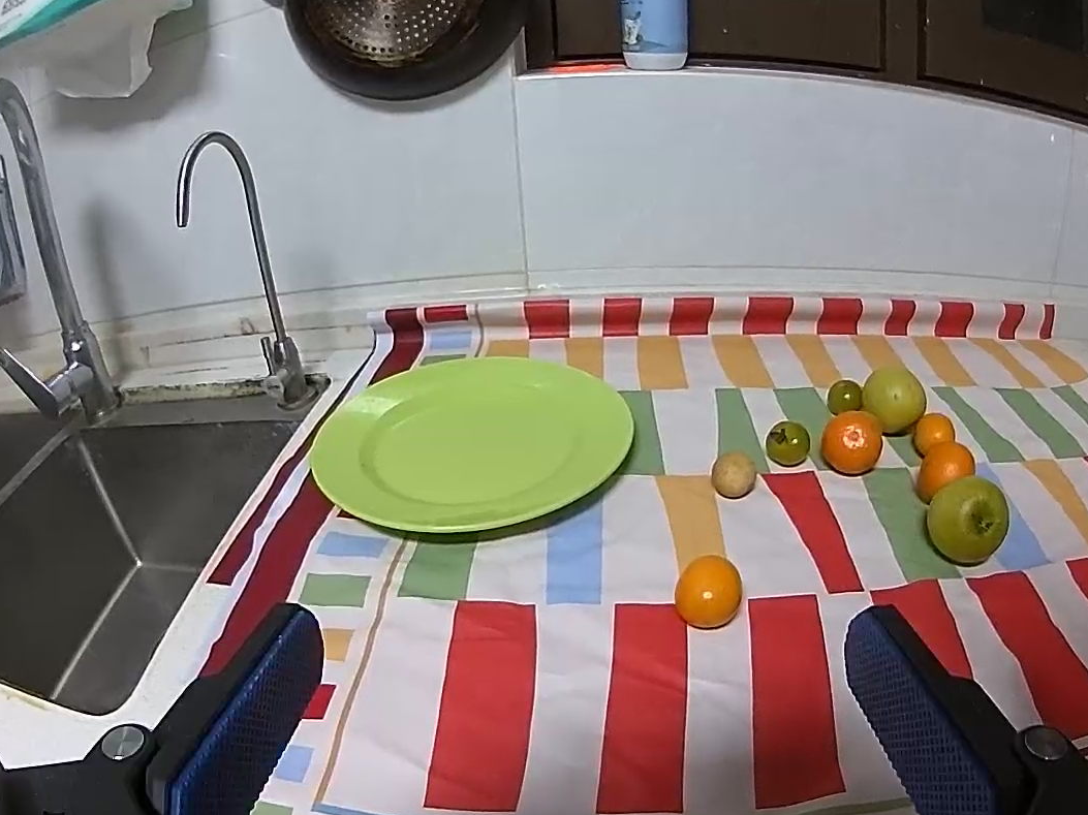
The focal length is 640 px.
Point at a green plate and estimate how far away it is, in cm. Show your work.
Position in the image: (490, 441)
Edge pixels: (309, 461), (633, 428)
Apparent size = √((633 - 309)² + (461 - 428)²) = 326 px
Real size ≈ 21.9 cm
Distance = focal length · real size / apparent size = 640 · 21.9 / 326 = 43.0 cm
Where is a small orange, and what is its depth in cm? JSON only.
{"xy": [950, 460], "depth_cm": 34.3}
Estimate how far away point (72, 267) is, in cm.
57.3
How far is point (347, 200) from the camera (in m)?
0.552
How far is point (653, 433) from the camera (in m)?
0.449
